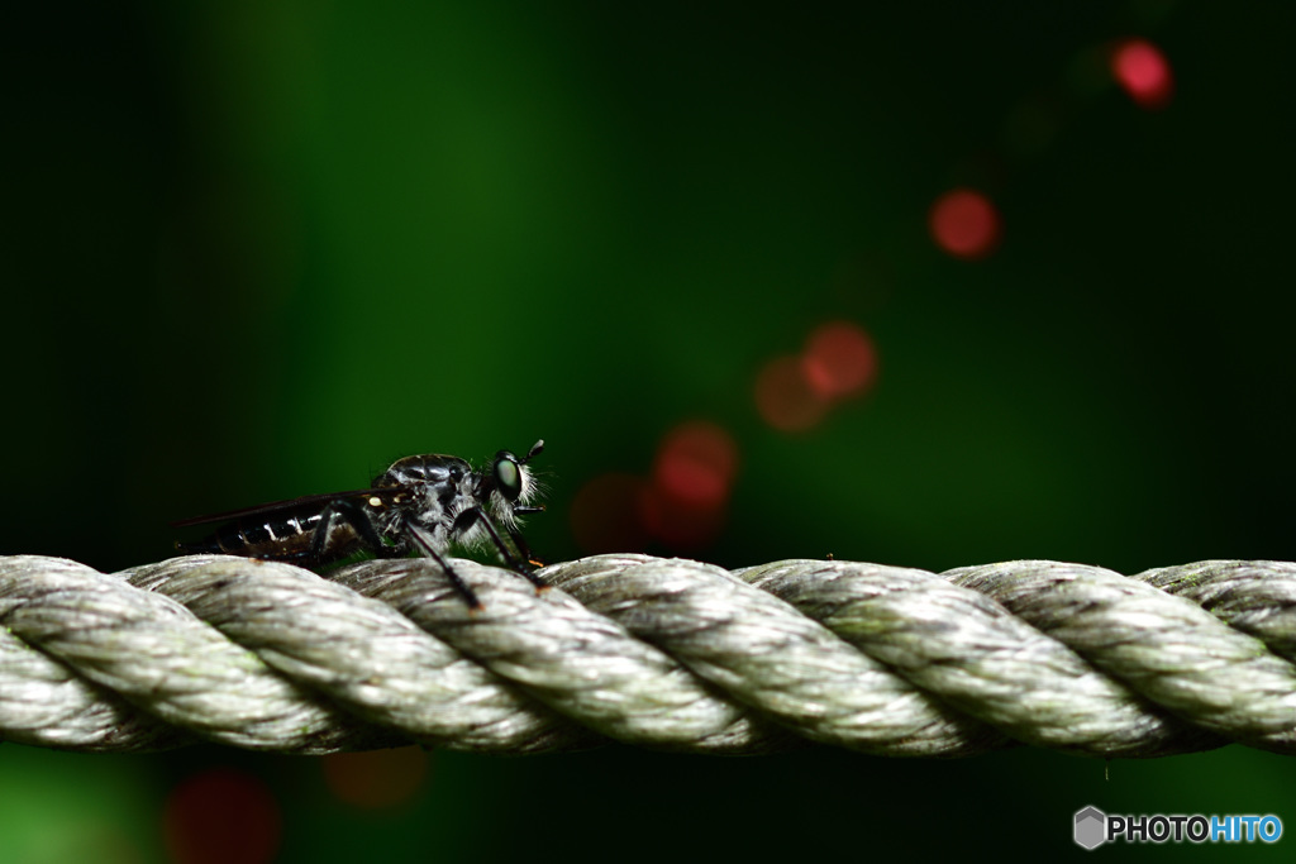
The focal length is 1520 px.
Input: closer to camera: the spot at [423, 118] or the spot at [301, 679]?
A: the spot at [301, 679] B: the spot at [423, 118]
Output: A
Input: Estimate the real-world distance between the robber fly at pixel [390, 519] and the spot at [417, 223].
A: 2 cm B: 1 cm
Output: A
Input: How far into the scene is the robber fly, counting from the camera?
A: 4 cm B: 8 cm C: 17 cm D: 34 cm
Output: B
Input: Is the separation between the spot at [417, 223] and the camera under 20 cm?
A: No B: Yes
Output: B
Input: So how far away from us is the spot at [432, 377] in this picture?
A: 2 cm B: 5 cm C: 3 cm D: 10 cm
Output: D
Input: Please determine how far apart the spot at [301, 679] and the spot at [423, 118] are.
A: 5 cm B: 3 cm
Output: A
